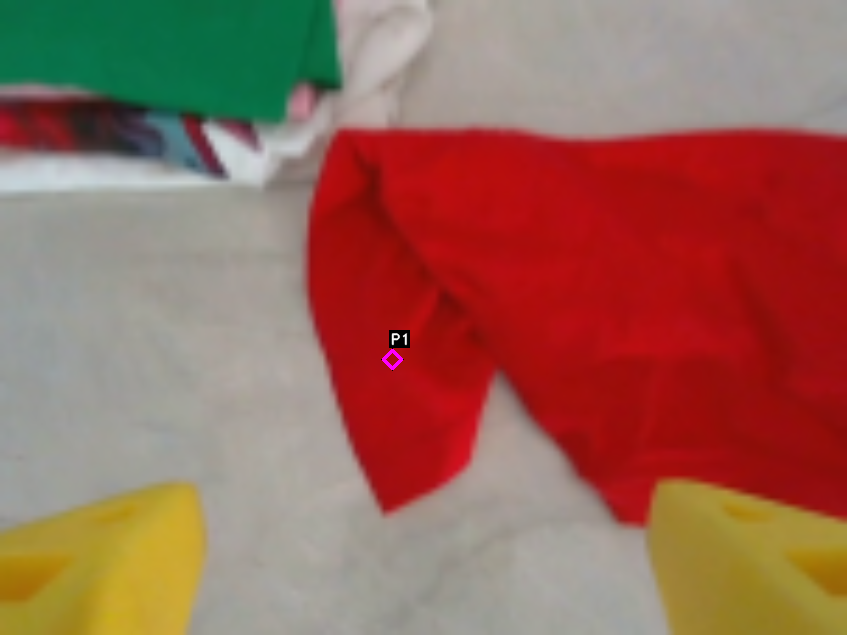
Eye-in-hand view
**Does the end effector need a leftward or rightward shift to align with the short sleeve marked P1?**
Left

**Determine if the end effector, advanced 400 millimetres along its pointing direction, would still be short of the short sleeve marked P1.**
No

